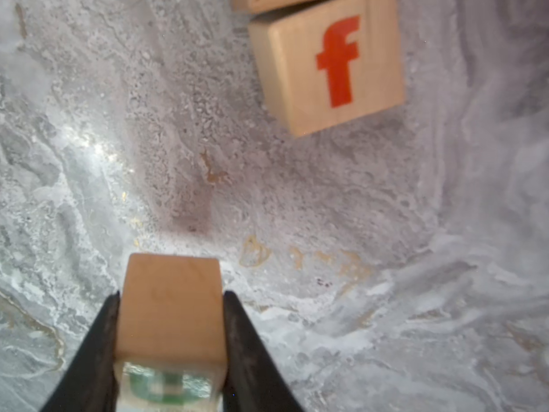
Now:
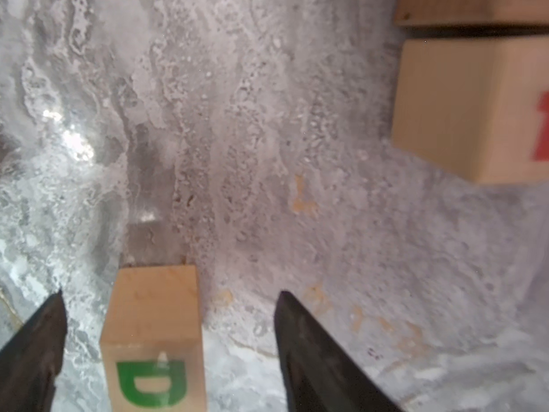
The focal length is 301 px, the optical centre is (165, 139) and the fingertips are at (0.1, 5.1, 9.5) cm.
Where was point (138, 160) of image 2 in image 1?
[74, 175]
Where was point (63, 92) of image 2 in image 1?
[0, 140]
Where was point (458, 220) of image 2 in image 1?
[354, 154]
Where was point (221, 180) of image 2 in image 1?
[143, 174]
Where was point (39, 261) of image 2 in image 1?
[29, 269]
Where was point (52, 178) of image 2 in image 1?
[16, 205]
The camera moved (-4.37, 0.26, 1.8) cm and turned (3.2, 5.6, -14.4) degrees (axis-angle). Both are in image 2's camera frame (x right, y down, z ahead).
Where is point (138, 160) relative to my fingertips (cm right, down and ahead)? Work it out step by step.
Match in image 1: (74, 175)
Lens distortion: small
Corrected for the turn = (74, 175) rotated by (-3.2, -5.6, 14.4) degrees = (32, 165)
Shift in x = 32 - 138 = -106 px
Pixels from centre = 32 - 165 = -133 px
Depth = (focal length × move right - pixels from centre × move ahead) / shift = (301 × (-4.37) - (-133) × 1.8) / (-106) = (-1315.37 - (-239.4)) / (-106) = -1075.97 / (-106) = 10.2 cm
Right of the camera = (x - centre x) × depth / focal length = (138 - 165) × 10.2 / 301 = -0.9 cm
Down from the camera = (y - centre y) × depth / focal length = (160 - 139) × 10.2 / 301 = 0.7 cm
From the fingertips = (right, down, depth) - fingertips = (-0.9, 0.7, 10.2) - (0.1, 5.1, 9.5) = (-1.0, -4.4, 0.7) cm
Is that point where the fingertips would close? no
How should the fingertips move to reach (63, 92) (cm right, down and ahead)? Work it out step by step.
Match in image 1: (0, 140)
Lens distortion: small
Corrected for the turn = (0, 140) rotated by (-3.2, -5.6, 14.4) degrees = (-37, 110)
Shift in x = -37 - 63 = -100 px
Pixels from centre = -37 - 165 = -202 px
Depth = (focal length × move right - pixels from centre × move ahead) / shift = (301 × (-4.37) - (-202) × 1.8) / (-100) = (-1315.37 - (-363.6)) / (-100) = -951.77 / (-100) = 9.5 cm
Right of the camera = (x - centre x) × depth / focal length = (63 - 165) × 9.5 / 301 = -3.2 cm
Down from the camera = (y - centre y) × depth / focal length = (92 - 139) × 9.5 / 301 = -1.5 cm
From the fingertips = (right, down, depth) - fingertips = (-3.2, -1.5, 9.5) - (0.1, 5.1, 9.5) = (-3.3, -6.6, 0.0) cm
Is that point where the fingertips would close? no
